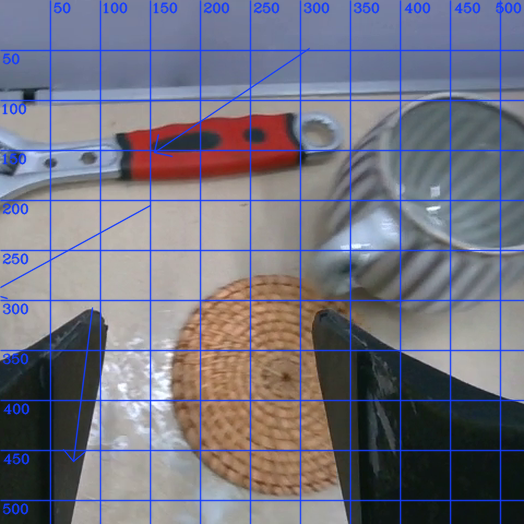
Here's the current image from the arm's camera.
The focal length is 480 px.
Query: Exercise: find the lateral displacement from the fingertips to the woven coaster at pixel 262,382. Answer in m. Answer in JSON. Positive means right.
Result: {"right_m": 0.026}
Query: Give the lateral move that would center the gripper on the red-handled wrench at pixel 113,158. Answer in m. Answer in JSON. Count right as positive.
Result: {"right_m": -0.055}
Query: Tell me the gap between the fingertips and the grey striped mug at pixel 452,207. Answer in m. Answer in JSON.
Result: {"result_m": 0.179}
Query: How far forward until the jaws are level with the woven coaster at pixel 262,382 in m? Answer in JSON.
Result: {"result_m": 0.021}
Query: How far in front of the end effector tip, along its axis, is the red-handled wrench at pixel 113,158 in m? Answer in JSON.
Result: {"result_m": 0.132}
